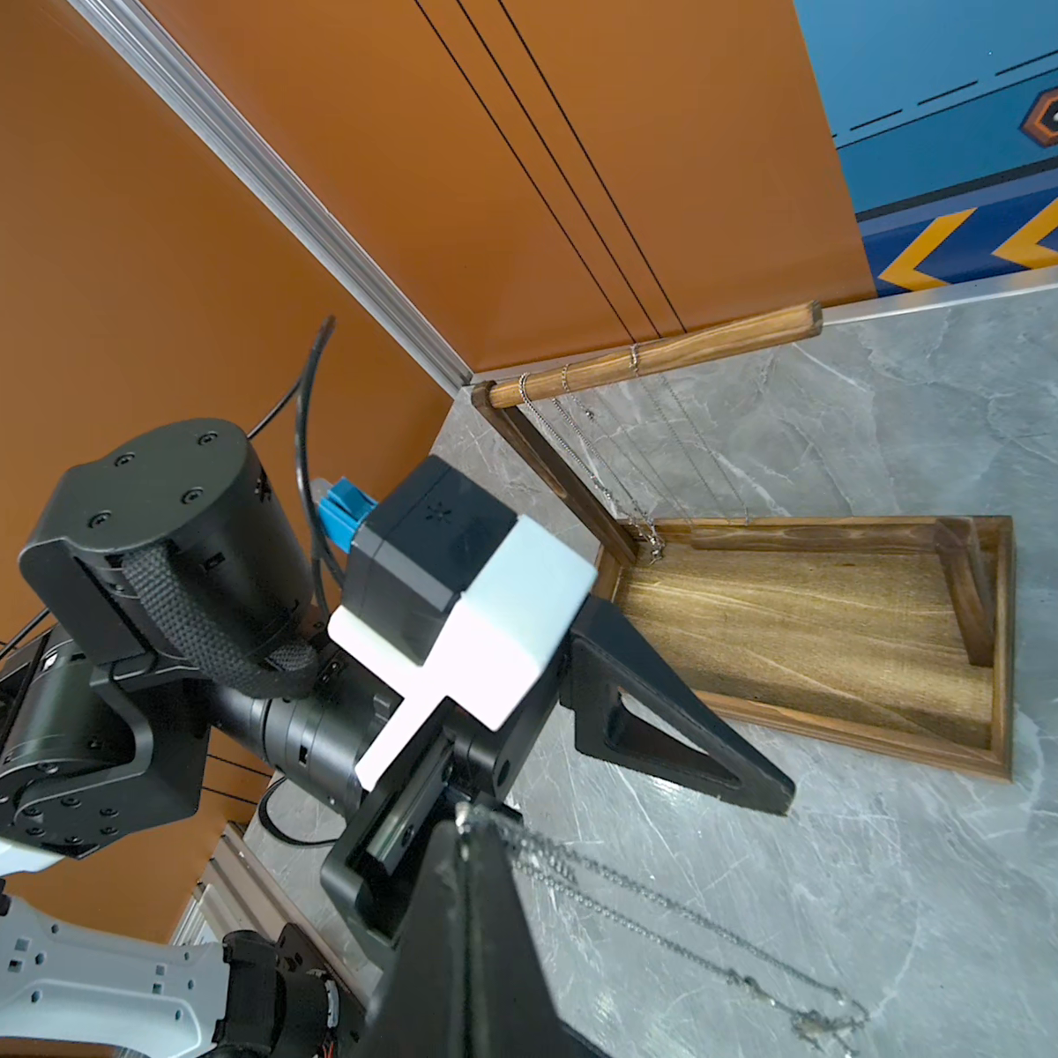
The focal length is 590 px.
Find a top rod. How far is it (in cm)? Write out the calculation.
Position in the image: (655, 353)
Edges: (487, 397), (821, 317)
Size in pixels = sqrt((821 - 487)^2 + (397 - 317)^2) = 343 px
Physical size: about 22.0 cm
Depth = focal length * physical size / size in pixels = 590 * 22.0 / 343 = 37.8 cm
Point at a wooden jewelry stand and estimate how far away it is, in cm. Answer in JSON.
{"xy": [829, 632], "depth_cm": 44.8}
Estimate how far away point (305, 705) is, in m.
0.215
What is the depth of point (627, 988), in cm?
42.0
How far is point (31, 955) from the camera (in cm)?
38.3
